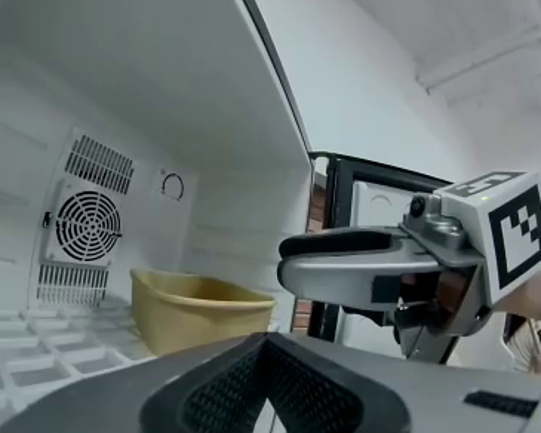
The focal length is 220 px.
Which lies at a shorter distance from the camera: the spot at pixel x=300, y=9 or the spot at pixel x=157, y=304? The spot at pixel x=157, y=304
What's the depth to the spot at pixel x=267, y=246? Approx. 32.6 cm
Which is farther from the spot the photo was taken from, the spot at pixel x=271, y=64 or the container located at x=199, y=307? The spot at pixel x=271, y=64
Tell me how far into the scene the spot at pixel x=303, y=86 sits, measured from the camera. Approx. 83.4 cm
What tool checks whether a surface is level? A spirit level
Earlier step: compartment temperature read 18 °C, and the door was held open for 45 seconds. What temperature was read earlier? 18 °C
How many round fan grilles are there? There is one round fan grille.
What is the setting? It is the white interior of what looks like an open fridge or freezer, with a room visible beyond it.
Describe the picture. A wrist camera view shows a yellowish bin inside a white fridge-like compartment with a round vent on its back wall, and a robotic gripper with a black-and-white marker on the right.
